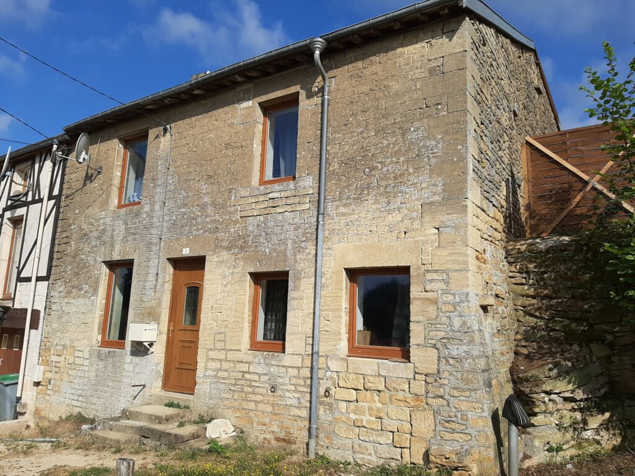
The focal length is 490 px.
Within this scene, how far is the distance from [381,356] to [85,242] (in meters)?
6.15

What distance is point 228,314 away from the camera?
22.4ft

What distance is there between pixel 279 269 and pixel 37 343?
5799 mm

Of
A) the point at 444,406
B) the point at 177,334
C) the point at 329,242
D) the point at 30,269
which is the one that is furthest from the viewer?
the point at 30,269

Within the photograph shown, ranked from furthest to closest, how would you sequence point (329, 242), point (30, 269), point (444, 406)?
1. point (30, 269)
2. point (329, 242)
3. point (444, 406)

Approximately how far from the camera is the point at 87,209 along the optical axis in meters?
9.18

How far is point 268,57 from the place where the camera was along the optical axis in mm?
6867

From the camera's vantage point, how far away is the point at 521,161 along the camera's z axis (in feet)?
25.0

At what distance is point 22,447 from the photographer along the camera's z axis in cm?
676

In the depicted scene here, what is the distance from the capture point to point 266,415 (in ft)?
20.3

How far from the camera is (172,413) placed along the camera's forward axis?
22.0 feet

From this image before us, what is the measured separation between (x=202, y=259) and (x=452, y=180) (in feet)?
13.0

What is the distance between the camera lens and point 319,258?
608 centimetres

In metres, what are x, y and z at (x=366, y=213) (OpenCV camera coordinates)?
(0.59, -0.30, 5.91)

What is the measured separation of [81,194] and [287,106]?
187 inches

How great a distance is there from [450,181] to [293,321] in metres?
2.57

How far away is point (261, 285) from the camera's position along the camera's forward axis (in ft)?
22.5

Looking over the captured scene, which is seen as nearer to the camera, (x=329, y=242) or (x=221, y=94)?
(x=329, y=242)

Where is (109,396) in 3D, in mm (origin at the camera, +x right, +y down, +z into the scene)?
(-3337, 2541, 7852)

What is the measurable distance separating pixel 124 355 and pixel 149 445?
2018mm

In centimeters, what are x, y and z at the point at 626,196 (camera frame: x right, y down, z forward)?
(336, -45, 534)

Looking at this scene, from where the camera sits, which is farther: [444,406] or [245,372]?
[245,372]
